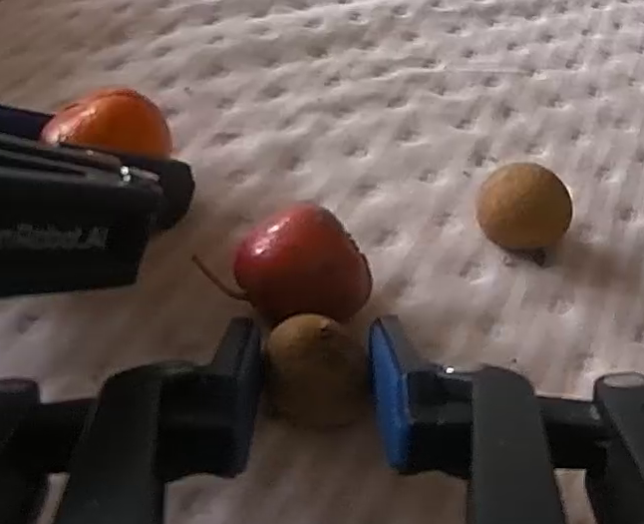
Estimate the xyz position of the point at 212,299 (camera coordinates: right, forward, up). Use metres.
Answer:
(-0.028, 0.191, -0.010)

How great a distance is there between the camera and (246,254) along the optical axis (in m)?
0.176

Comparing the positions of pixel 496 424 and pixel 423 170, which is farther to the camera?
pixel 423 170

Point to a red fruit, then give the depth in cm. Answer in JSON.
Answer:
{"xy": [301, 262], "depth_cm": 16.9}

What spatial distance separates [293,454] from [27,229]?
0.270ft

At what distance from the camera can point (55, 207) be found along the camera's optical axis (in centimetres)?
10.8

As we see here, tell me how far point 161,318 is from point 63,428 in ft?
0.326

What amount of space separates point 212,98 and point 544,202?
12.1cm

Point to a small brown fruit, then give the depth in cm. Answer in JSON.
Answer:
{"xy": [316, 369], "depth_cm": 13.7}

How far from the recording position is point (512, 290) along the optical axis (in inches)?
7.67

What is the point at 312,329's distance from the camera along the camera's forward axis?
13.9cm

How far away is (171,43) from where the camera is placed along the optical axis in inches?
10.76

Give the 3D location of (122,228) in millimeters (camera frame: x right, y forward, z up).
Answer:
(-34, 122, 5)

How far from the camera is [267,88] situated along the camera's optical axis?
25.6 centimetres

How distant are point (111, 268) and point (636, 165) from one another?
18.0cm

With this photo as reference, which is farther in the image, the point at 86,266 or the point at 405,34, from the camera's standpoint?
the point at 405,34

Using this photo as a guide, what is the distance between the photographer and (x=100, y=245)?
0.119 metres

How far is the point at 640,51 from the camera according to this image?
0.931ft

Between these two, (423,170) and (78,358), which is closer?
(78,358)
